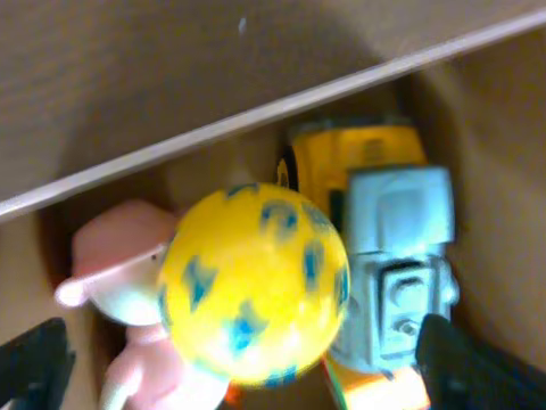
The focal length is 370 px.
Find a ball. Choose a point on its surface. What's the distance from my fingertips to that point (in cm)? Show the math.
Where the fingertips would meet: pixel (245, 336), depth ~ 9.5 cm
Ball: pixel (253, 278), depth ~ 9.8 cm
Ahead = object depth - fingertip depth = 9.8 - 9.5 = 0.3 cm
Right of the fingertips ~ 0.2 cm
Down from the fingertips ~ -1.5 cm
Distance = sqrt(ahead**2 + right**2 + down**2) = sqrt(0.3**2 + 0.2**2 + (-1.5)**2) = 1.5 cm
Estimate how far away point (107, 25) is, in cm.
17.3
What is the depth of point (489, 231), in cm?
15.8
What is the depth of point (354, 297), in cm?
13.6
